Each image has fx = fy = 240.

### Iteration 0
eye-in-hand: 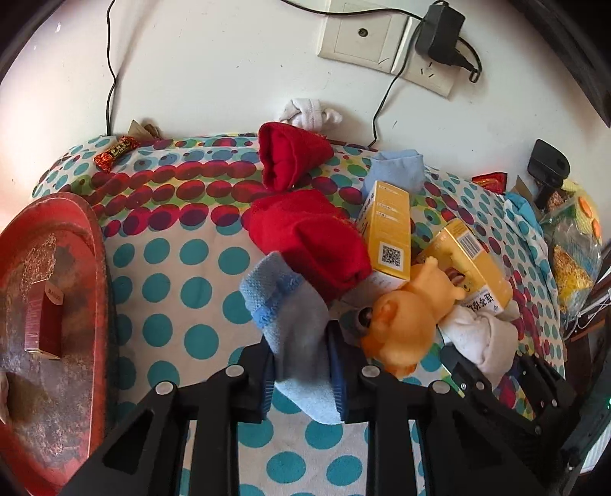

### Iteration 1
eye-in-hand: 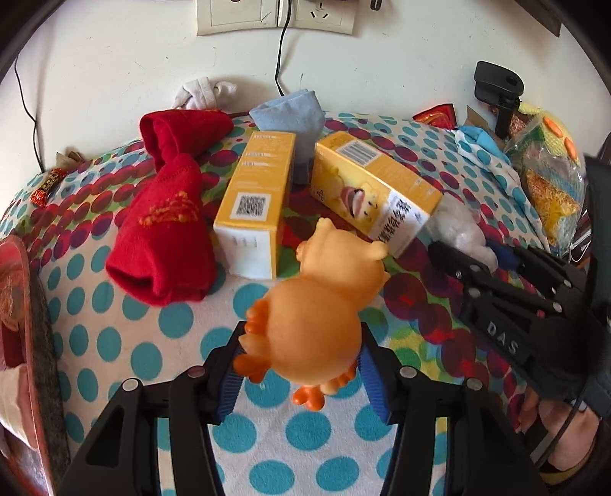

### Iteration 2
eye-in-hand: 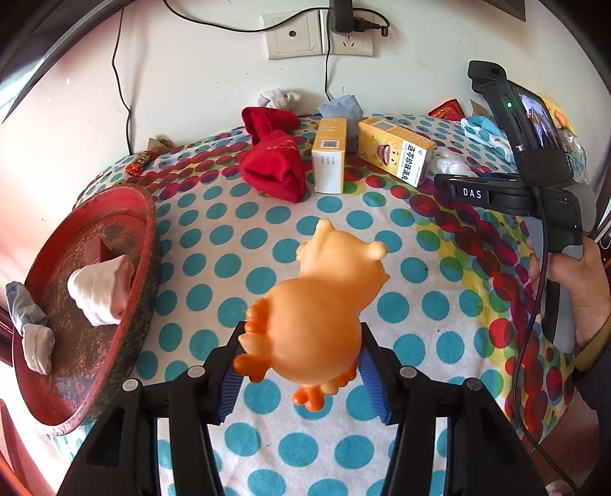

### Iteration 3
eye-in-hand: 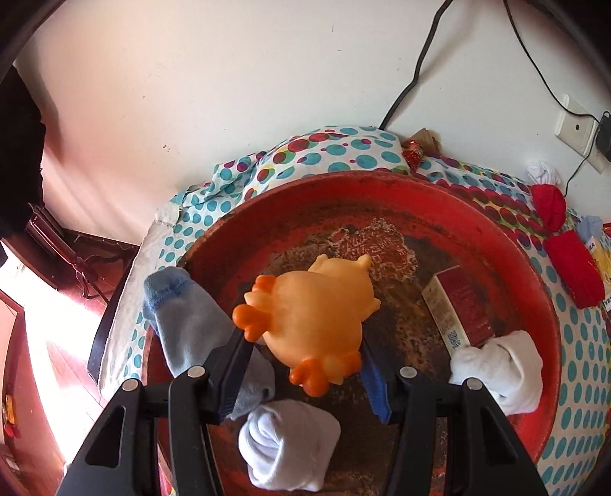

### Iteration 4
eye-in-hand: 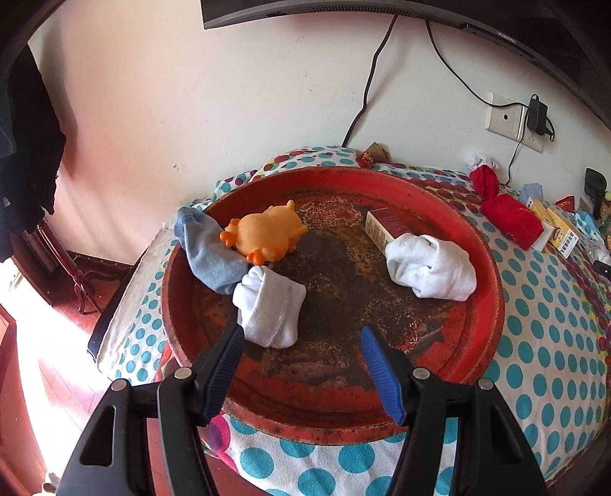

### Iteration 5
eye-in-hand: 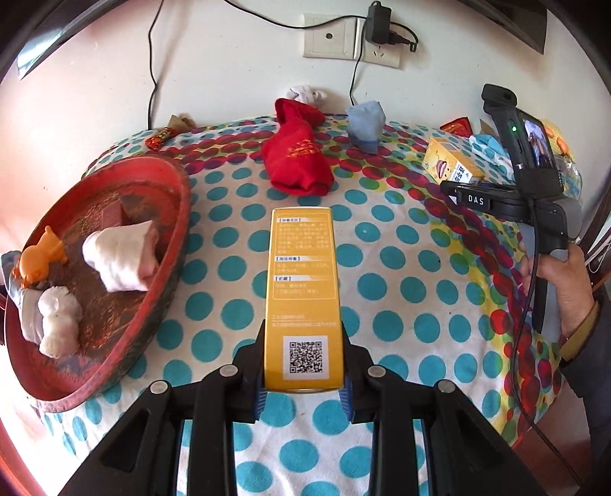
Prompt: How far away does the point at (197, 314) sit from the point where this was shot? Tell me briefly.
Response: Approximately 164 mm.

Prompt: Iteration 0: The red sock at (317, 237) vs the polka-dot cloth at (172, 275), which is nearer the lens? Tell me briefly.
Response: The red sock, by the look of it.

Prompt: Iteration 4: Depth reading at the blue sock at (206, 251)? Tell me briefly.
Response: Maybe 185 mm.

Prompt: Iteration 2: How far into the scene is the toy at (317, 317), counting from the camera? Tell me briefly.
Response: Around 88 mm.

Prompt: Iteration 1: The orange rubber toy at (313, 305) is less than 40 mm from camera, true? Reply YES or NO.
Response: NO

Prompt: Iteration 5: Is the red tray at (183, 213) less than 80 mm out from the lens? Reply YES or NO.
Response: NO

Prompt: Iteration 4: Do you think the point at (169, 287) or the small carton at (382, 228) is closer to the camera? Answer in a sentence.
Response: That would be the point at (169, 287).

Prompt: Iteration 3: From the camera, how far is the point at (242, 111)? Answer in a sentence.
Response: I'd say 321 mm.

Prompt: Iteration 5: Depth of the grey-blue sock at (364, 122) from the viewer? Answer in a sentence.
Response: I'd estimate 258 mm.

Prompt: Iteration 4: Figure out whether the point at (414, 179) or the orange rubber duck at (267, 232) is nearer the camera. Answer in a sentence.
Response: The orange rubber duck at (267, 232) is closest.

